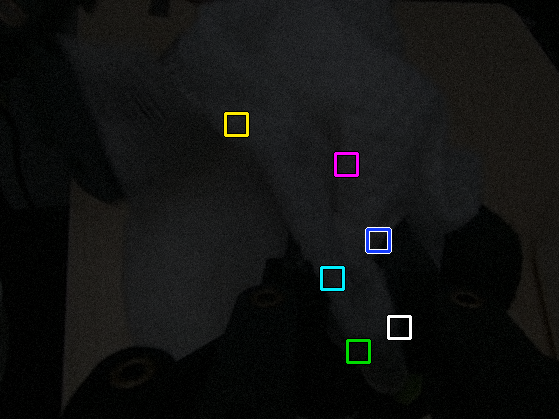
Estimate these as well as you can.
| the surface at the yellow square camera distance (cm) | 8.5 |
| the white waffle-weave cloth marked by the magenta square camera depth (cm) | 8.2 |
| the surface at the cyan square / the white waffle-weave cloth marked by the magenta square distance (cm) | 2.4 |
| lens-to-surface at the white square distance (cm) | 7.7 |
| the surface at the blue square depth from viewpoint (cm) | 8.4 |
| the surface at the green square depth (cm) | 7.6 |
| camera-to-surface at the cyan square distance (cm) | 7.6 |
